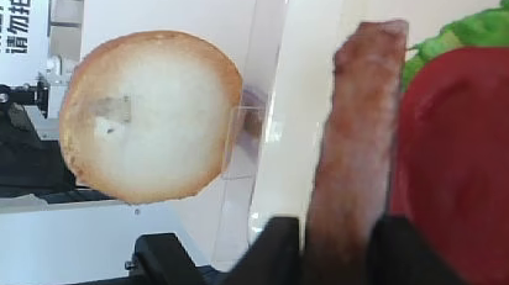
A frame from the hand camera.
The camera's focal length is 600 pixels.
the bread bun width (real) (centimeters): 8.4
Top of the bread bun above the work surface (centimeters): 9.3
